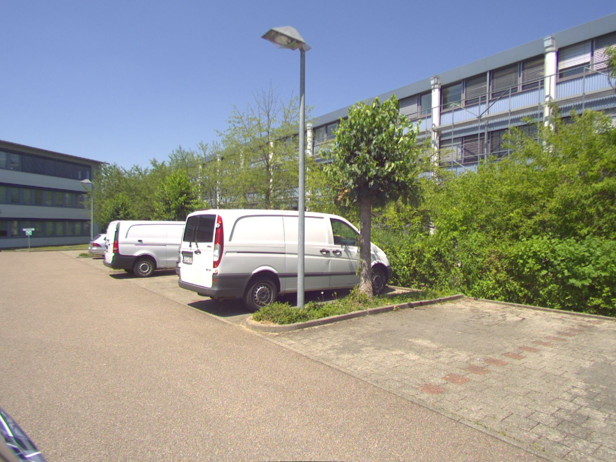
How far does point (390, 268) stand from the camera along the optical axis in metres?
9.17

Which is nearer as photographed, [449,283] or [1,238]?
[449,283]

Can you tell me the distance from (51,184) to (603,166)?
47.5m

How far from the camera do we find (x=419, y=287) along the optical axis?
32.1 ft

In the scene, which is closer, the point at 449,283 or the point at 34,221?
the point at 449,283

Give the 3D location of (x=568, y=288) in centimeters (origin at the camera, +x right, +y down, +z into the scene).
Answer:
(487, 105, 719)

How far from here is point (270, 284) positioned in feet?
23.1

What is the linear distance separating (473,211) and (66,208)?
45.8 meters

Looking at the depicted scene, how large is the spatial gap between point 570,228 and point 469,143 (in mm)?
14776

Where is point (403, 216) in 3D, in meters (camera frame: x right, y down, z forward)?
(3.31, -0.49, 13.31)

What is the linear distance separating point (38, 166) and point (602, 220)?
47230 millimetres

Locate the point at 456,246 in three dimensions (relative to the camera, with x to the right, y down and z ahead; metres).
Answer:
(3.56, 0.37, 9.20)

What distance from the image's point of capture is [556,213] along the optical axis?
7.49m

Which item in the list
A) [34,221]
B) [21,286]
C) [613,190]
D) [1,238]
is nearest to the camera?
[613,190]

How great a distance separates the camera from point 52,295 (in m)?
9.28

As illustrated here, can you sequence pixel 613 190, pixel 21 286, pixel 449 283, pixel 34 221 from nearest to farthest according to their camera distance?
pixel 613 190
pixel 449 283
pixel 21 286
pixel 34 221

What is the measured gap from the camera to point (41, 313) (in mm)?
7145

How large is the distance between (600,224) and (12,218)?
149ft

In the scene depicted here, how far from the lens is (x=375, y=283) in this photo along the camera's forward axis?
23.5 ft

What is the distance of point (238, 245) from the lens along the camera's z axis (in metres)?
6.67

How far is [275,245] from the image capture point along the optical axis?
7121mm

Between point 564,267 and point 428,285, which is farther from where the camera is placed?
point 428,285

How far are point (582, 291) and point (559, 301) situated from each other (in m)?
0.48
